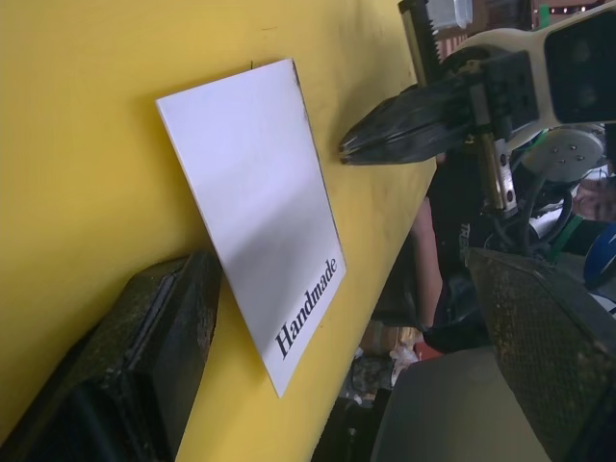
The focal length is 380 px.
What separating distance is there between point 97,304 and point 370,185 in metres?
0.158

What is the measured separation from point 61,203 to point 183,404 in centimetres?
4.3

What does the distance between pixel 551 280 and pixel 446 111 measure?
0.350ft

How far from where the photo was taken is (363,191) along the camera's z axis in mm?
198

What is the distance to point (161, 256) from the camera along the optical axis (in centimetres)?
8.5

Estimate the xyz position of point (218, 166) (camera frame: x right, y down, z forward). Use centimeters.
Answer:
(-2.1, -1.4, 9.0)

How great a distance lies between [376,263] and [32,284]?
17.6 cm

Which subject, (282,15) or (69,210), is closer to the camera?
(69,210)

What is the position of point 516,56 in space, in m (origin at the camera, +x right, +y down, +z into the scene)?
(0.090, -0.073, 0.163)

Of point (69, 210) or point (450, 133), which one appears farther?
point (450, 133)

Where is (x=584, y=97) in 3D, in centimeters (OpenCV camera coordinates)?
(11.6, -5.3, 15.8)

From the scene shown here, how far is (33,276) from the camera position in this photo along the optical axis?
6.5 centimetres

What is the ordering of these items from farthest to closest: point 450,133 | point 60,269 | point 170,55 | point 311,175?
point 450,133, point 311,175, point 170,55, point 60,269

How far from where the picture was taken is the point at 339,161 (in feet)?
0.559

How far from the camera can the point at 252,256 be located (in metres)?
0.099

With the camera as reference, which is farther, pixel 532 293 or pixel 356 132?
pixel 356 132

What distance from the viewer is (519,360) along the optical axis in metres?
0.076

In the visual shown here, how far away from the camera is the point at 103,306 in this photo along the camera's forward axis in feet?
0.244

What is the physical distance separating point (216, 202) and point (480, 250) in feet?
0.228

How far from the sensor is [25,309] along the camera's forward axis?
6.4 cm

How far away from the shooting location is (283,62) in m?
0.120

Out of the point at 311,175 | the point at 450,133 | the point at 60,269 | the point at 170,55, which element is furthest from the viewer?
the point at 450,133

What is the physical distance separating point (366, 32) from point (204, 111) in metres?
0.155
